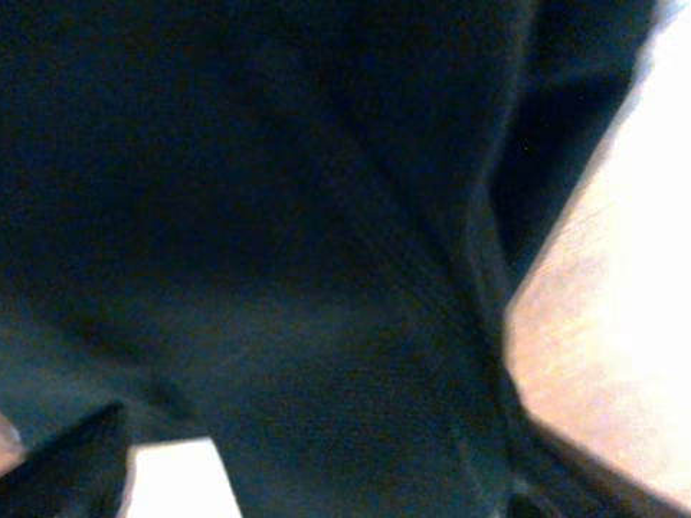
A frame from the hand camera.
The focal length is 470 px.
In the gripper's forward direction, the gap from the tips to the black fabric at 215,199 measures 84mm.
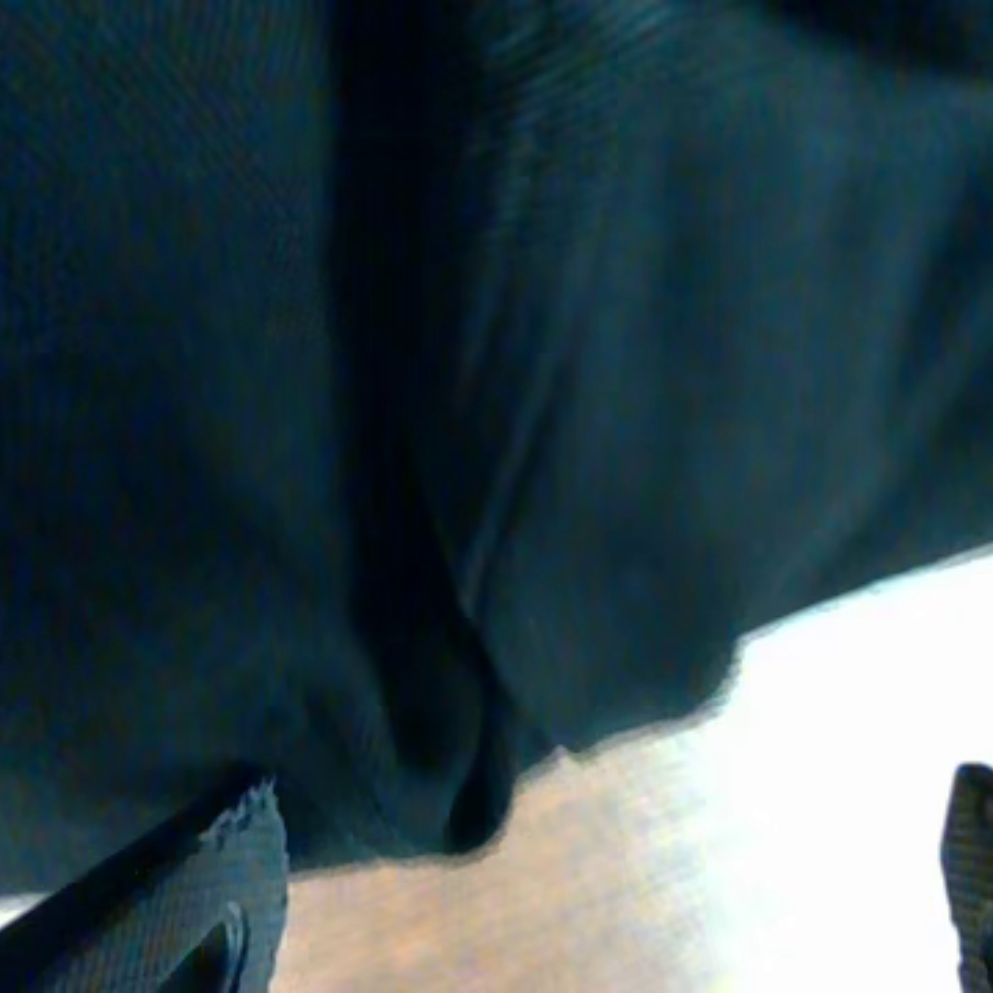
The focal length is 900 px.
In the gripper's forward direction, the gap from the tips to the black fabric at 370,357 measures 37mm.
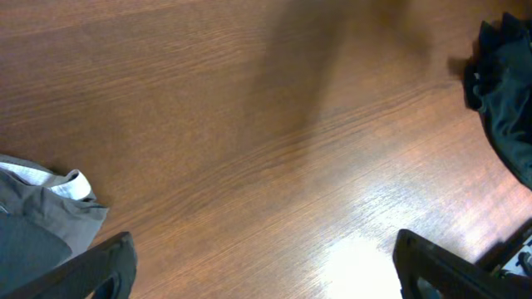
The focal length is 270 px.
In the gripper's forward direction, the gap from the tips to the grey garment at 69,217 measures 142mm.
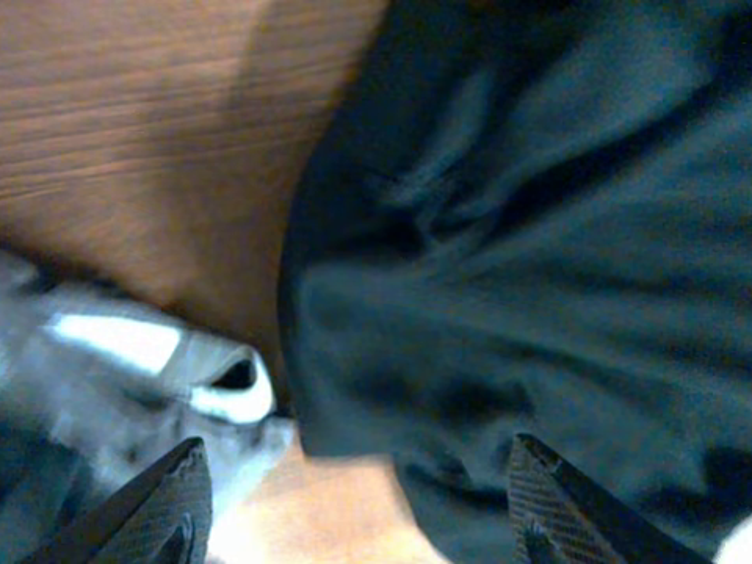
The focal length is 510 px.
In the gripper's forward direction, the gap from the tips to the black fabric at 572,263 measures 138mm.
